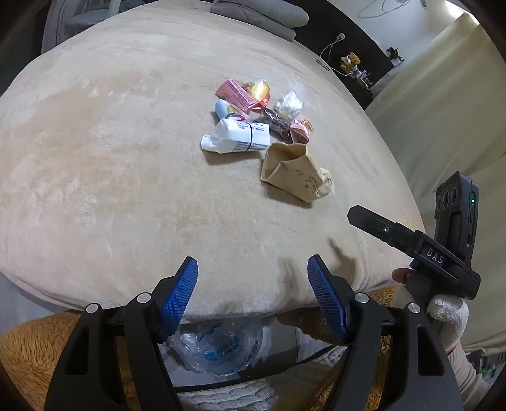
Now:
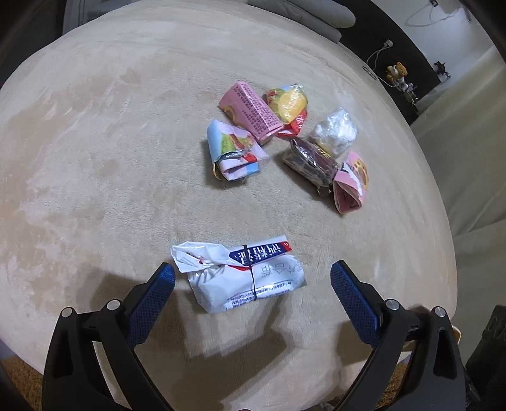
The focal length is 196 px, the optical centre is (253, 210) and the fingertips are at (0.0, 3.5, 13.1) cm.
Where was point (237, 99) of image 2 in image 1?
[228, 88]
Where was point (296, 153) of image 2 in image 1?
[266, 115]
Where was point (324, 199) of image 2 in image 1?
[285, 140]
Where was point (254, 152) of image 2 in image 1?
[243, 115]
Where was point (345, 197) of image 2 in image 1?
[298, 137]
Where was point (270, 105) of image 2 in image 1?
[247, 92]
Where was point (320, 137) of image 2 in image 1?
[279, 108]
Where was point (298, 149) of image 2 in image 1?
[267, 113]
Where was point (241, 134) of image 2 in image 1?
[234, 106]
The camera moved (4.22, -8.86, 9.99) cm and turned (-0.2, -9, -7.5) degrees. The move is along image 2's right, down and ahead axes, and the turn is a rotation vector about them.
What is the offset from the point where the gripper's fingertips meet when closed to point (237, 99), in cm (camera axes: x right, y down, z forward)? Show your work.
In image 1: (228, 88)
Lens distortion: significant, but it mostly cancels in the depth
With the camera's turn undone = (228, 88) rotated by (0.2, 9, 7.5) degrees = (275, 87)
Disparity in x = 275 - 237 = 38 px
Pixels from centre = 275 - 253 = 22 px
Depth = (focal length * move right - pixels from centre * move ahead) / disparity = (196 * 4.22 - 22 * 9.99) / 38 = (827.12 - 219.78) / 38 = 607.34 / 38 = 16.0 cm
Right of the camera ≈ -1.6 cm
Down from the camera ≈ -10.4 cm
Offset = (right, down, depth) - fingertips = (-1.6, -10.4, 16.0) - (0.0, 3.5, 13.1) = (-1.6, -13.9, 2.9) cm
Would closing now pinch that exact spot? no
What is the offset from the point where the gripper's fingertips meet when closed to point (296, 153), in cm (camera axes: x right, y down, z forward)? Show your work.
In image 1: (266, 115)
Lens distortion: too large to triangulate
Depth by eye ≈ 16.4 cm
Right of the camera ≈ 3.8 cm
Down from the camera ≈ -5.0 cm
Offset = (right, down, depth) - fingertips = (3.8, -5.0, 16.4) - (0.0, 3.5, 13.1) = (3.8, -8.5, 3.3) cm
Would closing now pinch that exact spot? no
